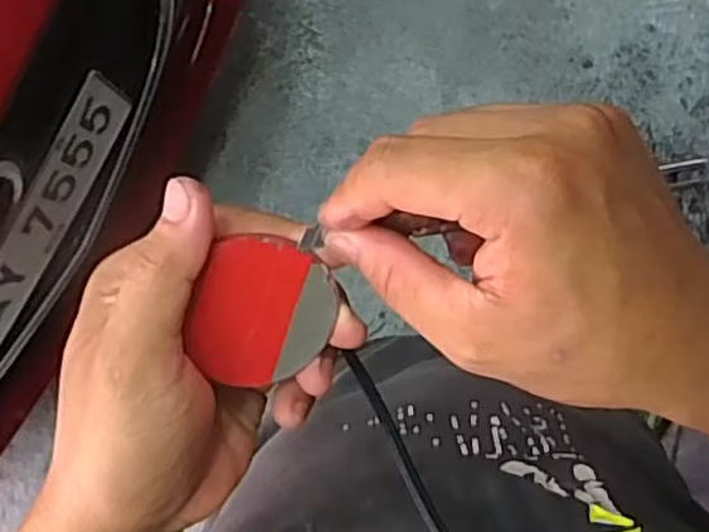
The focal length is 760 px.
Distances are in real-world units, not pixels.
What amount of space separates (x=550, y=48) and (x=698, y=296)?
4.239 ft

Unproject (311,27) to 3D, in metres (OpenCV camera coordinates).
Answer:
(-0.071, -0.437, 1.473)

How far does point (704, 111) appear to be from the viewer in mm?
1396

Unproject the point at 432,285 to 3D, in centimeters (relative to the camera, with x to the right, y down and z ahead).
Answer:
(2.6, 0.6, 24.7)

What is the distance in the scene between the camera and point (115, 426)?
256 millimetres

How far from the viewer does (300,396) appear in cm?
29.6

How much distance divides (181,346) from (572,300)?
131mm

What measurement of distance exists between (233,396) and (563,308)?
0.15 metres

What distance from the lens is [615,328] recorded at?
0.22m

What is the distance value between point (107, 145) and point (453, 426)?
0.77 meters

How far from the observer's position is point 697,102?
4.593ft

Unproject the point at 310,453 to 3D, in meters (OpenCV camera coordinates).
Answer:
(-0.022, 0.096, 0.395)

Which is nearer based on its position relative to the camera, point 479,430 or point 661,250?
point 661,250

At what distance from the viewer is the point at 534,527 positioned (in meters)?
0.30

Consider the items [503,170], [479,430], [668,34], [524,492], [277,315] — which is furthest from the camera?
[668,34]

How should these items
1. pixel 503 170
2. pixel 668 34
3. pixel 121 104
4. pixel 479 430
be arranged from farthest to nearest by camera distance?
pixel 668 34 > pixel 121 104 > pixel 479 430 > pixel 503 170

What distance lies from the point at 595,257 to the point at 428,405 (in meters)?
0.20

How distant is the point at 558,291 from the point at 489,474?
14.5cm

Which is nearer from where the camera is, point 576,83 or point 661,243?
point 661,243

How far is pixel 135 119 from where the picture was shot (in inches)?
41.75

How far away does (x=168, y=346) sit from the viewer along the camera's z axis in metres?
0.26

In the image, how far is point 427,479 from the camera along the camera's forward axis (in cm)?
33.5

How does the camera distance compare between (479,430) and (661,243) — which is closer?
(661,243)
